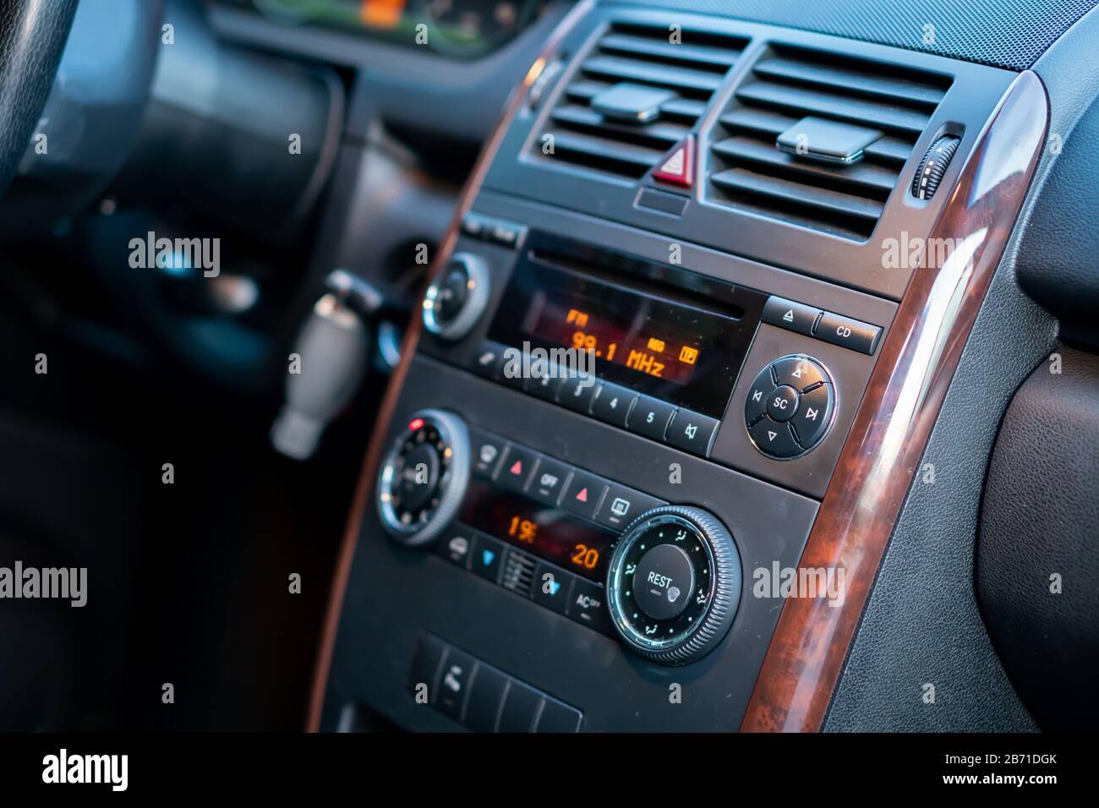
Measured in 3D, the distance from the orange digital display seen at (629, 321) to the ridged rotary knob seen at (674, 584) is 11.8cm.
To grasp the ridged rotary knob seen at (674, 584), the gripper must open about 6.1cm.
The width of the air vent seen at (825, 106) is 10.2cm.
